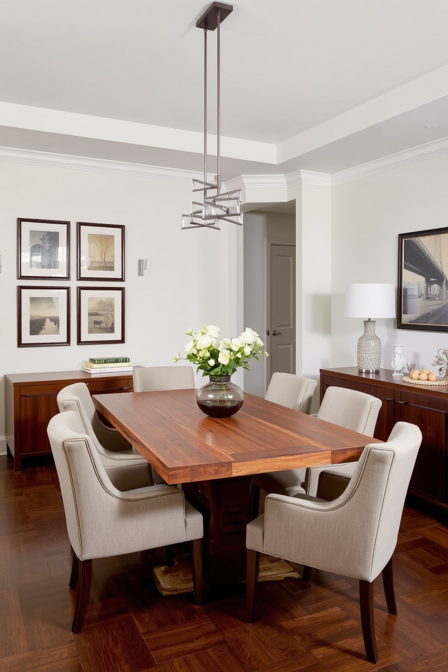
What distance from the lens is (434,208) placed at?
4105mm

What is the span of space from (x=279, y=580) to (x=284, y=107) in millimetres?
3165

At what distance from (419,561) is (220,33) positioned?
9.99ft

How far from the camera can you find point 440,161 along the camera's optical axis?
4.05 metres

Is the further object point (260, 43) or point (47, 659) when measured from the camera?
point (260, 43)

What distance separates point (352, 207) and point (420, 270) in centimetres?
107

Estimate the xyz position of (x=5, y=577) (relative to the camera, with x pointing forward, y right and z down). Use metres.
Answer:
(2.61, -1.07, 1.18)

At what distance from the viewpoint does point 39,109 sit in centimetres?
400

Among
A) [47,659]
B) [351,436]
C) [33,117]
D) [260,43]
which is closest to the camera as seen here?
[47,659]

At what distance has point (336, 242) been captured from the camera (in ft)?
17.0

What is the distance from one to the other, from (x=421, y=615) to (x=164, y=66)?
328 cm

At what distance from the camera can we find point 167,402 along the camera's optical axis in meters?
3.26

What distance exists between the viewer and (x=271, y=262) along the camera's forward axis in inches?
266

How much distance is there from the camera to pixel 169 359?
5.30 meters

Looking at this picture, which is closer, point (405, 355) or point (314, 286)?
point (405, 355)

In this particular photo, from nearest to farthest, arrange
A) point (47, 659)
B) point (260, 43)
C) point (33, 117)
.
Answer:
1. point (47, 659)
2. point (260, 43)
3. point (33, 117)

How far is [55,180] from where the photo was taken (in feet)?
15.4

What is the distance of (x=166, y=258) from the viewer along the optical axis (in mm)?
5238

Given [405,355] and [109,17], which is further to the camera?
[405,355]

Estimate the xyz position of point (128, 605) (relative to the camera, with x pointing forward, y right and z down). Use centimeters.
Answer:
(237, -42, 119)

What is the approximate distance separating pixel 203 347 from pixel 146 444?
583 mm

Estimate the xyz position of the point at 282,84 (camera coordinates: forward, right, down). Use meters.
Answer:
(3.55, 0.39, -1.67)

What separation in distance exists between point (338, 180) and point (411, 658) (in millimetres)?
4135
